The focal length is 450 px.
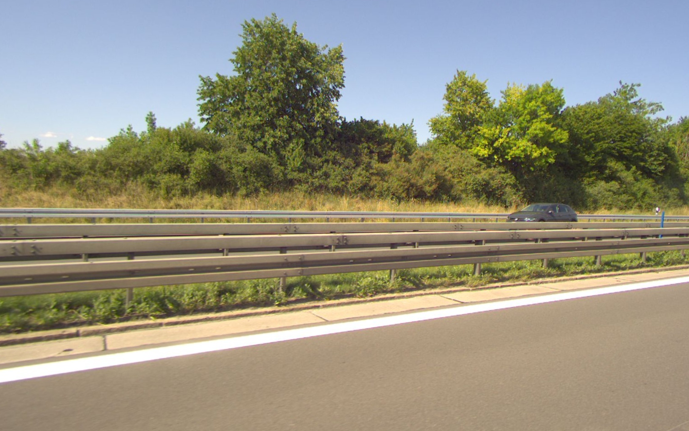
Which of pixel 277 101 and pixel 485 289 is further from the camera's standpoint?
pixel 277 101

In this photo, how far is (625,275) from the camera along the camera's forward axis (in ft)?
31.3

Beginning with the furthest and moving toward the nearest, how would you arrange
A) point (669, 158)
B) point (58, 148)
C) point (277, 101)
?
point (669, 158) → point (277, 101) → point (58, 148)

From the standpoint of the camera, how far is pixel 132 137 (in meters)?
25.0

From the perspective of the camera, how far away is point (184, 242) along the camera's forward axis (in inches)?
223

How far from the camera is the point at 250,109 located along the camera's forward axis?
2835cm

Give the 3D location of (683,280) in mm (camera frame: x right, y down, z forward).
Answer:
(6815, 1248, 9058)

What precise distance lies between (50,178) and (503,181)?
31135mm

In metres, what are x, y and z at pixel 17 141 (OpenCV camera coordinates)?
(-16.80, -3.63, 22.74)

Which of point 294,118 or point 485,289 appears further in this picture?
point 294,118

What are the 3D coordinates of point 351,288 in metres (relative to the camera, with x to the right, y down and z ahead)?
(0.11, 1.07, 6.82)

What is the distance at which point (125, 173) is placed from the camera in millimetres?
23032

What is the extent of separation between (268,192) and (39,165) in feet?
36.4

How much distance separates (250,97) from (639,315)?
25.4 metres

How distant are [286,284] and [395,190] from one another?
24.0 m

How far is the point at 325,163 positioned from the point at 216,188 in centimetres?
763

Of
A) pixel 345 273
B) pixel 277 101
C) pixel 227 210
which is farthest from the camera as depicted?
pixel 277 101

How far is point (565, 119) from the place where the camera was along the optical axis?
42.1 meters

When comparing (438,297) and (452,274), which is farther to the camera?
(452,274)

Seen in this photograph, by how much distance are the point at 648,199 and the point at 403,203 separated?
32.6 m

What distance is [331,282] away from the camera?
683 cm

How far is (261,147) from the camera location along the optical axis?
28388mm

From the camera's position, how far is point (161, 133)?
24548 millimetres
